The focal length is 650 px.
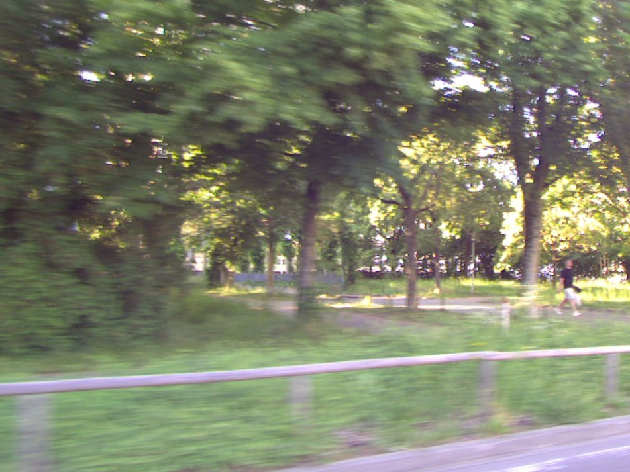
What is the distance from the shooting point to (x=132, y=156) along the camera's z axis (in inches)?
399

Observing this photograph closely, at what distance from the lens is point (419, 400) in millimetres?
6766

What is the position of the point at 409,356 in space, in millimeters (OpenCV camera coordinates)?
(1193, 1461, 8094)

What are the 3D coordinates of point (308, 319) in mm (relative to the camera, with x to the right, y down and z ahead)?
(-109, 1576, 12735)

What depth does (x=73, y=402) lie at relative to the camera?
6026mm

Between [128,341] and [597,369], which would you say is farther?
[128,341]

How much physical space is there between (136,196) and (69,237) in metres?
1.60

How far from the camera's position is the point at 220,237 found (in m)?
35.4

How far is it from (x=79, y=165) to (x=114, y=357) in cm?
292

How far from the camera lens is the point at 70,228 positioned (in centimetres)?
1106

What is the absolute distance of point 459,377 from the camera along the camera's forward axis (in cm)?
754

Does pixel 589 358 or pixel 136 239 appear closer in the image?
pixel 589 358

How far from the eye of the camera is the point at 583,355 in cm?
697

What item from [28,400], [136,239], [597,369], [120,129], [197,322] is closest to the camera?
[28,400]

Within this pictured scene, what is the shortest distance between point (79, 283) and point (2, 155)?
8.20ft

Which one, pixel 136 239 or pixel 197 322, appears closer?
pixel 136 239

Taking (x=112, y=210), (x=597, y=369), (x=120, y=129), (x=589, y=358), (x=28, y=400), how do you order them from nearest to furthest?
(x=28, y=400)
(x=589, y=358)
(x=597, y=369)
(x=120, y=129)
(x=112, y=210)

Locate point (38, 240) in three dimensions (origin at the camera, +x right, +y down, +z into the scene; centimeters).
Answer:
(-426, 8, 1046)

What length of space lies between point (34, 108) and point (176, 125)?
2471 millimetres

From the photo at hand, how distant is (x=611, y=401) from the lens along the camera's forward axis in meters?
7.23

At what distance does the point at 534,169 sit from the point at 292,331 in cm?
699

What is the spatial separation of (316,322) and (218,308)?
5386 millimetres

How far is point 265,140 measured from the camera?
34.8ft
